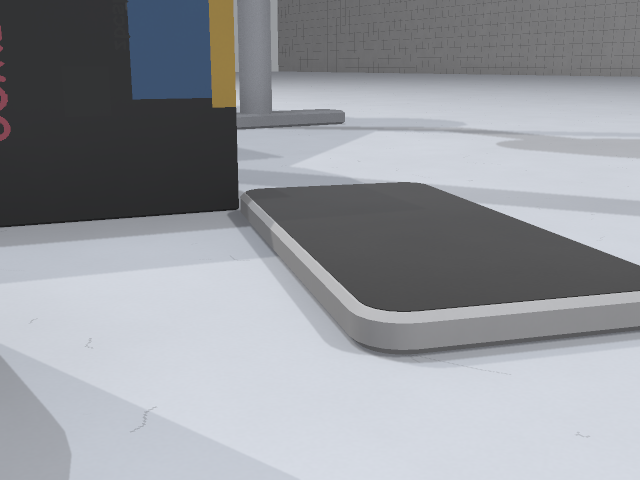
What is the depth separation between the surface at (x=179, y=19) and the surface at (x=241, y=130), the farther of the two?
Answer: 13.9 inches
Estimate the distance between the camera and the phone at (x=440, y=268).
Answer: 6.5 inches
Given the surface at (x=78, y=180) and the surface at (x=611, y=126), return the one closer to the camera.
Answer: the surface at (x=78, y=180)
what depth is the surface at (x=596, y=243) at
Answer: 8.8 inches
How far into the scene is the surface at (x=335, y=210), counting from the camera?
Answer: 9.1 inches
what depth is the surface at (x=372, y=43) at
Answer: 168.2 inches
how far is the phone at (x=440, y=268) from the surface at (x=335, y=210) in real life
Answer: 2.8 inches
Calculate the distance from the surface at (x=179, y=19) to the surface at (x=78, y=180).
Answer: 2.5 inches
